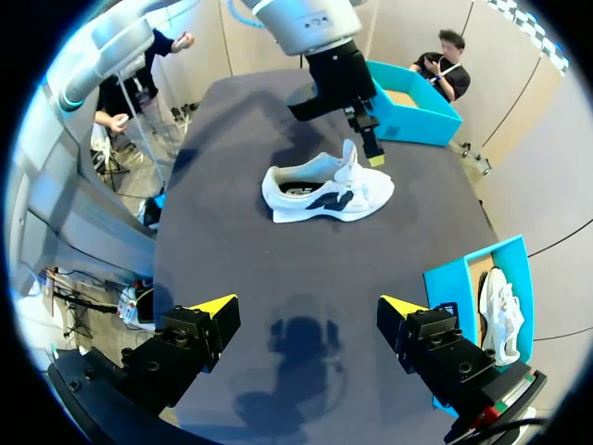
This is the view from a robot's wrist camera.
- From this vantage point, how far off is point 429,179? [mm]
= 489
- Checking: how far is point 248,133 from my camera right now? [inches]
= 20.8
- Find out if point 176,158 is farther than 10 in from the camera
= Yes
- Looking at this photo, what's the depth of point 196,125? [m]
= 0.556
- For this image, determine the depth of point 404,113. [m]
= 0.430
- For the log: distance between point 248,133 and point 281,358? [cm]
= 59.6
